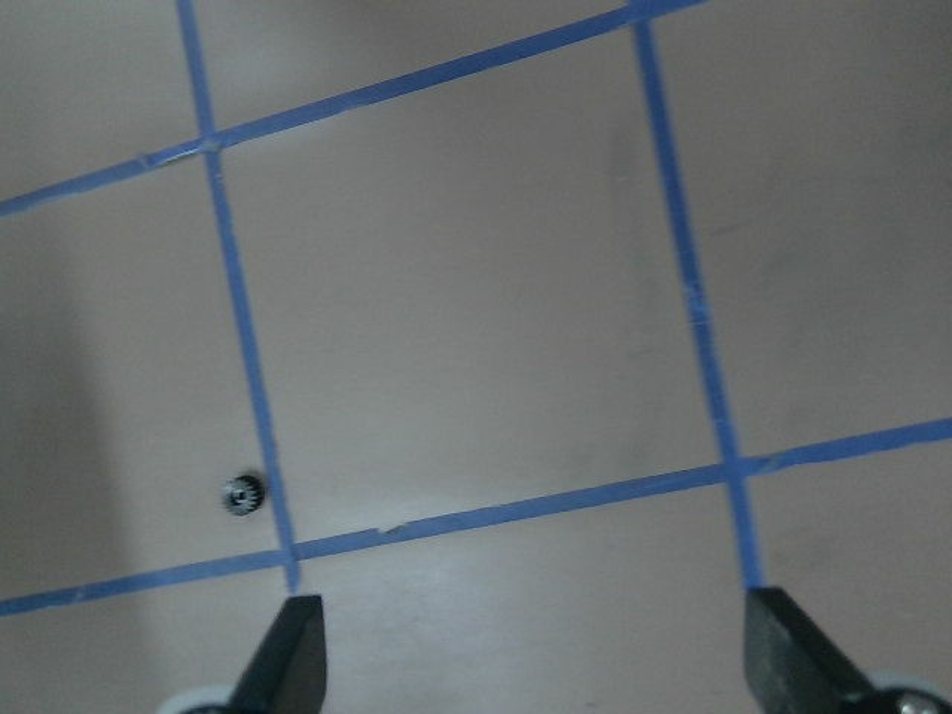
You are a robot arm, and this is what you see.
What's the straight-line gap from fingertip to the small bearing gear at (243, 494)?
That's about 10.9 in.

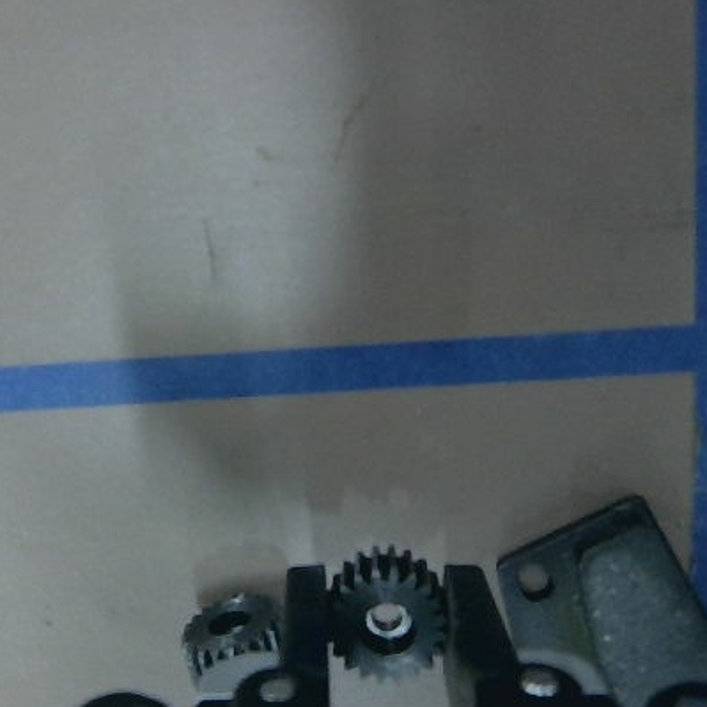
What's the straight-line gap from fingertip to the small bearing gear at (388, 615)?
That's about 0.5 in.

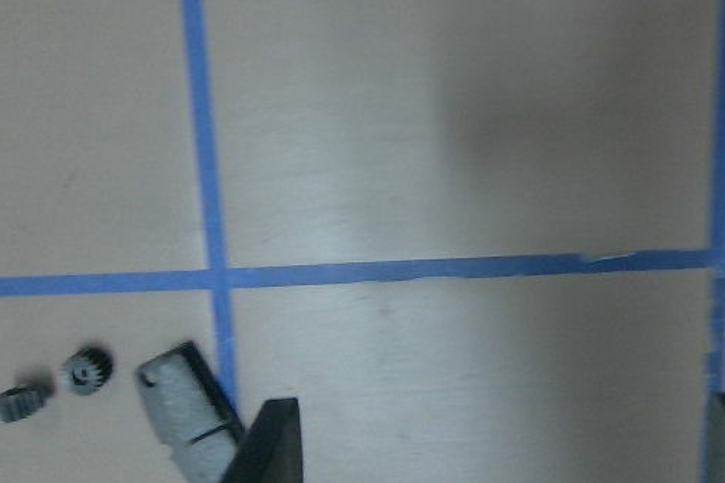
What's the straight-line gap from fingertip to the small bearing gear at (89, 369)?
That's about 10.0 in.

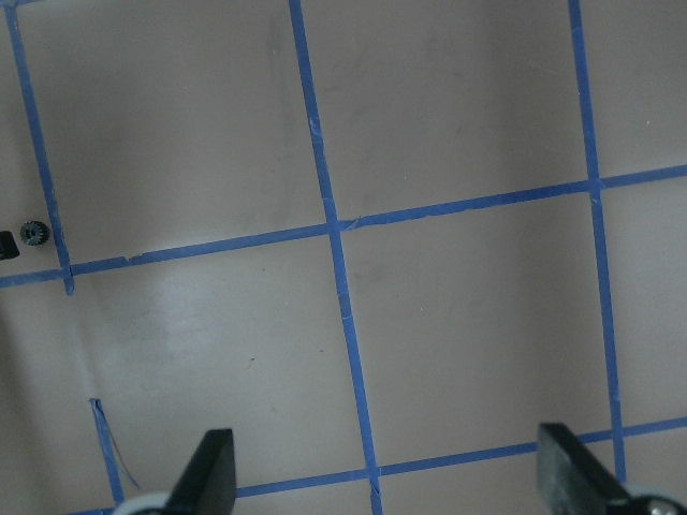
What's the straight-line gap from fingertip to the small bearing gear at (34, 233)?
That's about 16.3 in.

